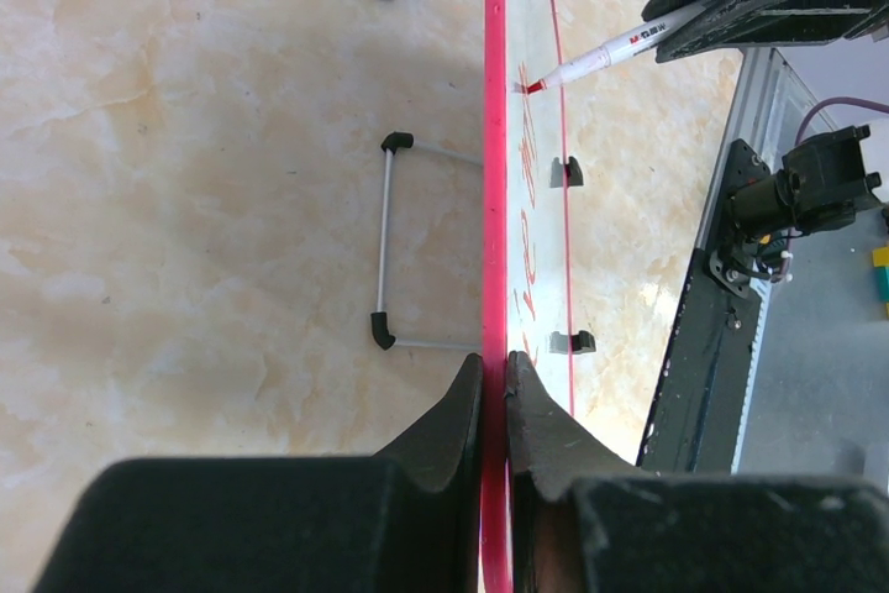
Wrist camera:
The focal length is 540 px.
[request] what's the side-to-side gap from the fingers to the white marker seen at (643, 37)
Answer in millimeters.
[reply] 60mm to the right
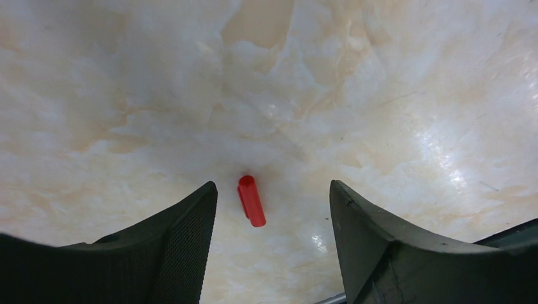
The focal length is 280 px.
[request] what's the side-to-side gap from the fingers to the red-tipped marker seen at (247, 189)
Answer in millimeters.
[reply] 17mm to the left
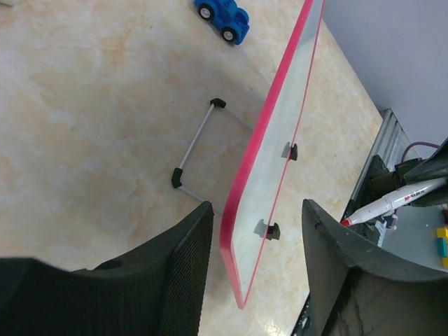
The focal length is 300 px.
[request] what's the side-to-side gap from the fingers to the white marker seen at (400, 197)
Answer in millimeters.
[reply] 87mm to the right
